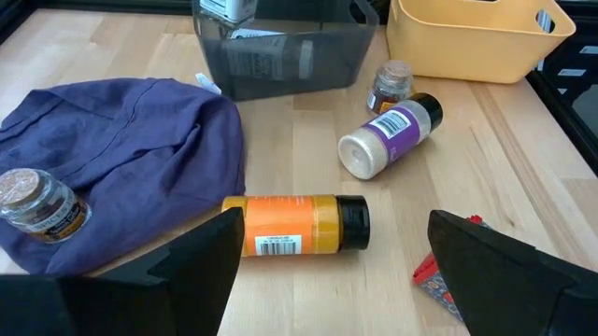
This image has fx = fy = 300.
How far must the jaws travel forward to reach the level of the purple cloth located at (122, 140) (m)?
About 0.190 m along the axis.
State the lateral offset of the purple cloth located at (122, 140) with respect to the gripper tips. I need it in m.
About 0.187 m to the left.
